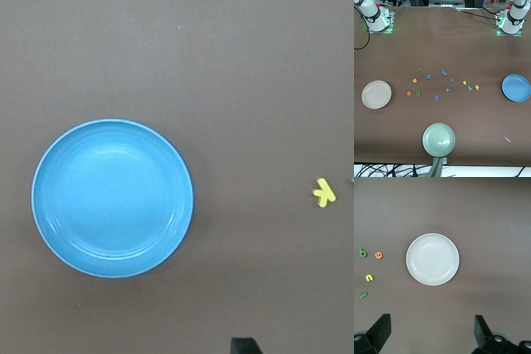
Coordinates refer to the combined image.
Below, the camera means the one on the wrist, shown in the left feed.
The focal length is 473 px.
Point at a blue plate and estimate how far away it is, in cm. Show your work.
Pixel: (112, 198)
Opposite edges: (55, 141), (170, 255)
Span in pixels = √((170 - 55)² + (255 - 141)²) = 162 px
Real span ≈ 19.9 cm
Distance = focal length × real span / span in pixels = 473 × 19.9 / 162 = 58.1 cm
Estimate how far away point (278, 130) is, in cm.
58.1
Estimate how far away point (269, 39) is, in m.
0.568
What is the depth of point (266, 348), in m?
0.616
